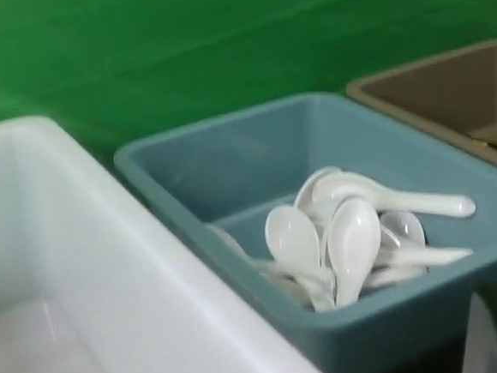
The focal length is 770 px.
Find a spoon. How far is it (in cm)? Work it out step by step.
Pixel: (354, 231)
Endpoints: (328, 253), (378, 250)
Apparent size = √((378 - 328)² + (253 - 250)²) = 50 px
Physical size ≈ 3.9 cm
Distance = focal length × physical size / apparent size = 770 × 3.9 / 50 = 60.1 cm
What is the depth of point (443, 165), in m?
0.620
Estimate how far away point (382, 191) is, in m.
0.661
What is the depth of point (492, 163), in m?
0.602
